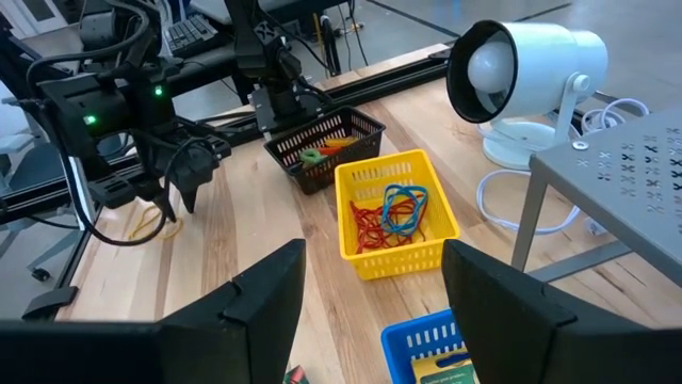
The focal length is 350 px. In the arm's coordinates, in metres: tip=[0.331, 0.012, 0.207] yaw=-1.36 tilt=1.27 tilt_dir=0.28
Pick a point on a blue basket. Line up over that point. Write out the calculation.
Blue basket: at (422, 337)
Spot straight below the gripper: below the image
Error right in the image ~ 0.014 m
Error up in the image ~ 0.067 m
Image right, in the arm's axes = (cos(yaw), sin(yaw)) = (cos(-1.36), sin(-1.36)) = (0.209, -0.978)
Image up, in the arm's axes = (-sin(yaw), cos(yaw)) = (0.978, 0.209)
Move = error right * image right + error up * image up = 0.014 * (0.209, -0.978) + 0.067 * (0.978, 0.209) = (0.068, 0.000) m
Goal = tip + move = (0.331, 0.012) + (0.068, 0.000) = (0.399, 0.012) m
Length of the move = sqrt(0.068**2 + 0.000**2) = 0.068 m
Lined up to begin with (within 0.02 m)? 0.068 >= 0.02, so no
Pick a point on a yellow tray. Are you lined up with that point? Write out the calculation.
Yellow tray: at (363, 176)
Spot straight below the gripper: below the image
Error right in the image ~ -0.021 m
Error up in the image ~ 0.289 m
Image right, in the arm's axes = (cos(yaw), sin(yaw)) = (cos(-1.36), sin(-1.36)) = (0.209, -0.978)
Image up, in the arm's axes = (-sin(yaw), cos(yaw)) = (0.978, 0.209)
Move = error right * image right + error up * image up = -0.021 * (0.209, -0.978) + 0.289 * (0.978, 0.209) = (0.278, 0.081) m
Goal = tip + move = (0.331, 0.012) + (0.278, 0.081) = (0.609, 0.093) m
Length of the move = sqrt(0.278**2 + 0.081**2) = 0.290 m
Lined up (within 0.02 m)? 0.290 >= 0.02, so no
